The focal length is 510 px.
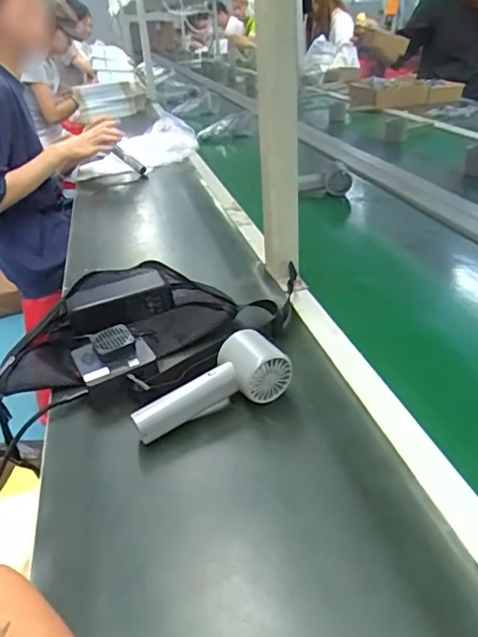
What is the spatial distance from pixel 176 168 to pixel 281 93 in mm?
687

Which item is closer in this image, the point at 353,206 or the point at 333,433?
the point at 333,433

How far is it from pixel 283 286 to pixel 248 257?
15.0 cm

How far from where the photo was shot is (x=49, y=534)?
0.409 metres

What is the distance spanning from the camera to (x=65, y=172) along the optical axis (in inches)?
59.63

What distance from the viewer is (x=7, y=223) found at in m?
1.287

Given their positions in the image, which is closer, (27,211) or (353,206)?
(353,206)

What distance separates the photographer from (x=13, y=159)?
1.227 metres

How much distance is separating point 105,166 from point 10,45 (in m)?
0.356

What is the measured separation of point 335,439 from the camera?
46.0 cm

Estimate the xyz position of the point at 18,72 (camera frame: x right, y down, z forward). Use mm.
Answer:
(-565, -633, 1315)

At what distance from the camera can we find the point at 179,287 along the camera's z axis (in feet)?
2.257

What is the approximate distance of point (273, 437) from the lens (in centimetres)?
48.0

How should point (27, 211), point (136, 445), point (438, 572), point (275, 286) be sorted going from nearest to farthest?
1. point (438, 572)
2. point (136, 445)
3. point (275, 286)
4. point (27, 211)

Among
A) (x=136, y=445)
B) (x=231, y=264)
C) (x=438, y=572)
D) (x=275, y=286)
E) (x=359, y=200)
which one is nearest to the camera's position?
(x=438, y=572)

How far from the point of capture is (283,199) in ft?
2.252

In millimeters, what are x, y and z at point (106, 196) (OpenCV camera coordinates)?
(-328, -303, 1273)

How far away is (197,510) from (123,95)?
2144 millimetres

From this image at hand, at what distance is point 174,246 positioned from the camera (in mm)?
1033

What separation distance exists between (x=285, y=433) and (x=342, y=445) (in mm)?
56

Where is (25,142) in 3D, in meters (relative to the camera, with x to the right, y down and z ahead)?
(-0.507, -0.418, 1.220)

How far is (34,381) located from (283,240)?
0.377m

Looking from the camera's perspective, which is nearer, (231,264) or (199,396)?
(199,396)
